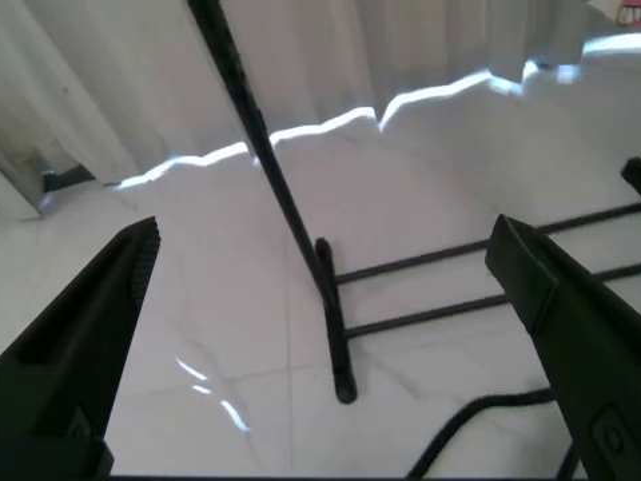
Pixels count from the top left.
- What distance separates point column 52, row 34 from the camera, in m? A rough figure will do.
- around 1.1 meters
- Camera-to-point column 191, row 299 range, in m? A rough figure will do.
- around 1.0 meters
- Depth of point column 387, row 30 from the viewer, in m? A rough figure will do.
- around 1.2 meters
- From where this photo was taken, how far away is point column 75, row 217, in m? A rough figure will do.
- around 1.4 meters
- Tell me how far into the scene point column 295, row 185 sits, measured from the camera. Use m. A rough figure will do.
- around 1.2 meters
